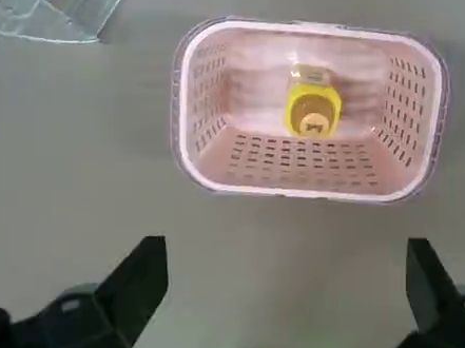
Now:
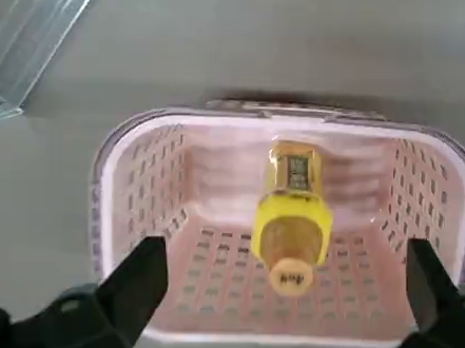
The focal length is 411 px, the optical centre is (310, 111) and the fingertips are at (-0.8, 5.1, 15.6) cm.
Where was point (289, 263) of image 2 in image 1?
[313, 116]
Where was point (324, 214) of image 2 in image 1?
[335, 95]
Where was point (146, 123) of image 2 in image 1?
[211, 27]
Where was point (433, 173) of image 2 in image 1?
[416, 77]
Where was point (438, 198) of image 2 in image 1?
[419, 95]
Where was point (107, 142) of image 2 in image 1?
[184, 40]
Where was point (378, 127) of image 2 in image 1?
[375, 32]
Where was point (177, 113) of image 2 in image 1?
[234, 19]
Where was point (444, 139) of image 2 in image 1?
[423, 44]
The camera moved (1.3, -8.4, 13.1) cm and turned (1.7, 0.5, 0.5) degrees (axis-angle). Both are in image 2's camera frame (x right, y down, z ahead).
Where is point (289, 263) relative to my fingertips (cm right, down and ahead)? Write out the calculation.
Same point in image 1: (313, 116)
Lens distortion: small
Corrected for the turn = (313, 116) rotated by (-1.7, -0.5, -0.5) degrees = (310, 128)
Parallax in y = 128 - 263 = -135 px
Pixels from centre = 128 - 111 = 17 px
Depth = (focal length · move down - pixels from centre · move ahead) / parallax = (411 · (-8.4) - 17 · 13.1) / (-135) = (-3452.4 - 222.7) / (-135) = -3675.1 / (-135) = 27.2 cm
Right of the camera = (x - centre x) · depth / focal length = (289 - 310) · 27.2 / 411 = -1.4 cm
Down from the camera = (y - centre y) · depth / focal length = (263 - 111) · 27.2 / 411 = 10.1 cm
Offset = (right, down, depth) - fingertips = (-1.4, 10.1, 27.2) - (-0.8, 5.1, 15.6) = (-0.6, 5.0, 11.6) cm
Is that point where the fingertips would close? no
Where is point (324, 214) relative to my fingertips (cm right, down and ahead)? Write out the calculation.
Same point in image 1: (335, 95)
Lens distortion: small
Corrected for the turn = (335, 95) rotated by (-1.7, -0.5, -0.5) degrees = (331, 107)
Parallax in y = 107 - 214 = -107 px
Pixels from centre = 107 - 111 = -4 px
Depth = (focal length · move down - pixels from centre · move ahead) / parallax = (411 · (-8.4) - (-4) · 13.1) / (-107) = (-3452.4 - (-52.4)) / (-107) = -3400 / (-107) = 31.8 cm
Right of the camera = (x - centre x) · depth / focal length = (324 - 310) · 31.8 / 411 = 1.1 cm
Down from the camera = (y - centre y) · depth / focal length = (214 - 111) · 31.8 / 411 = 8.0 cm
Offset = (right, down, depth) - fingertips = (1.1, 8.0, 31.8) - (-0.8, 5.1, 15.6) = (1.9, 2.9, 16.2) cm
Is that point where the fingertips would close? no
